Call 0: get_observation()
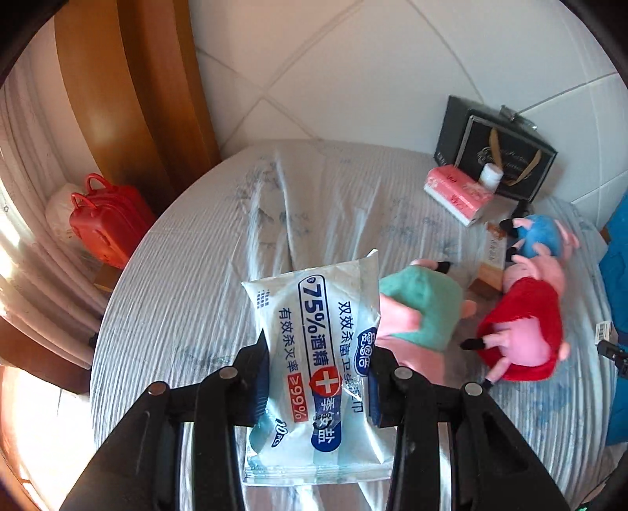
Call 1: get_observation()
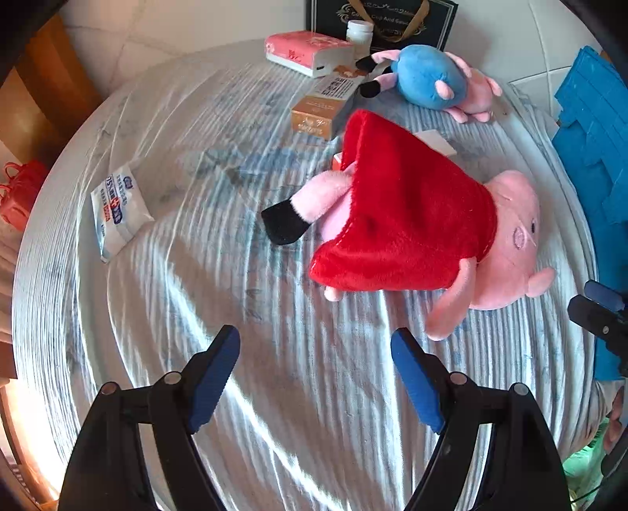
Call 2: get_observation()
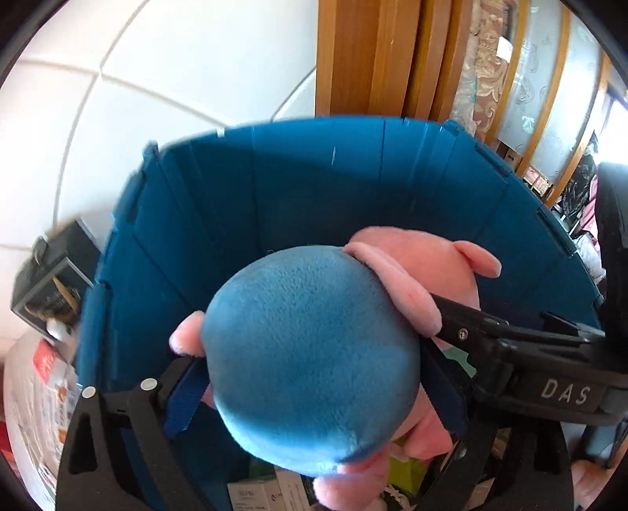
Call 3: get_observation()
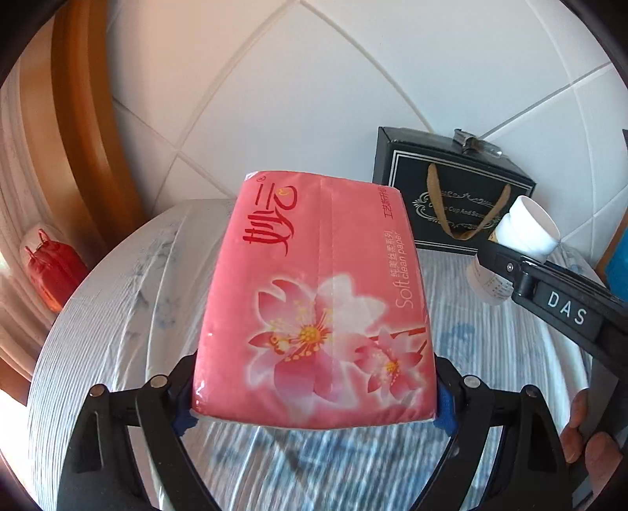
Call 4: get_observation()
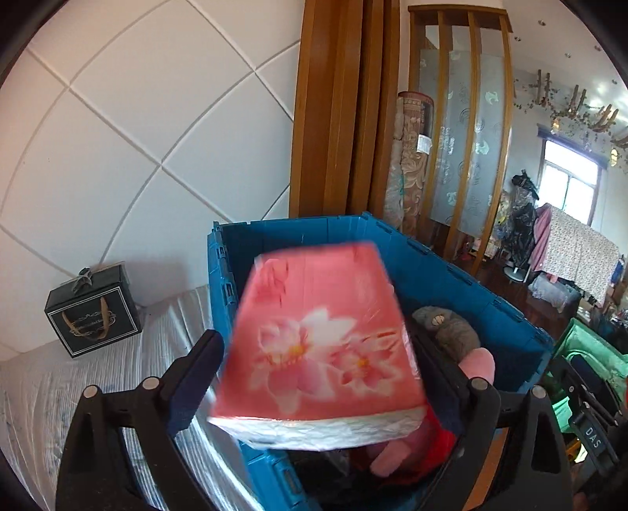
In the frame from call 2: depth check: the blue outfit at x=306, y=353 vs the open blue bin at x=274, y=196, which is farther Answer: open blue bin
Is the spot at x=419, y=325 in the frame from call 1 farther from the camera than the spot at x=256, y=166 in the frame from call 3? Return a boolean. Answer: False
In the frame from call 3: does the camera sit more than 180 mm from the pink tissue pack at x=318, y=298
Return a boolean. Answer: False
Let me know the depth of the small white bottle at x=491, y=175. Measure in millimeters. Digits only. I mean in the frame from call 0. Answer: 368
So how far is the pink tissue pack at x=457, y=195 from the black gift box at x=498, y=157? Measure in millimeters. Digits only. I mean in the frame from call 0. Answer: 165
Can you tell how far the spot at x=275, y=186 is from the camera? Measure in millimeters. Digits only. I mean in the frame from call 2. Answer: 288
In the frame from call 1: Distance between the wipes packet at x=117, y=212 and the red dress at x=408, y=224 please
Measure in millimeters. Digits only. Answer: 252
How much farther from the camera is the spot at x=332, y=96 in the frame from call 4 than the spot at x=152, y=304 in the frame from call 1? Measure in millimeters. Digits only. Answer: 504
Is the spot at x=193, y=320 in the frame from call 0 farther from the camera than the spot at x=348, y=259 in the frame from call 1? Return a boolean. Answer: True
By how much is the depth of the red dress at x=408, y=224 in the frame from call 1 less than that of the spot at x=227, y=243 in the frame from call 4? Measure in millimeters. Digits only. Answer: 418
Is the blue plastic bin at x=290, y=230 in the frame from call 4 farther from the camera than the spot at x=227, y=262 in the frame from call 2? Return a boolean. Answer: True
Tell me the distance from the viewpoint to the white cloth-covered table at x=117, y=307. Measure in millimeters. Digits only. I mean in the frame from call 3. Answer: 303
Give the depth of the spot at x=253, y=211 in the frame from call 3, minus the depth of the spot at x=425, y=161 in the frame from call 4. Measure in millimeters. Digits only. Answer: -975
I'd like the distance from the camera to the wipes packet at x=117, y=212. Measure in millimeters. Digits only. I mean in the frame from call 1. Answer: 178
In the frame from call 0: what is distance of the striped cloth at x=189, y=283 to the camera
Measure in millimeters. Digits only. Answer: 319
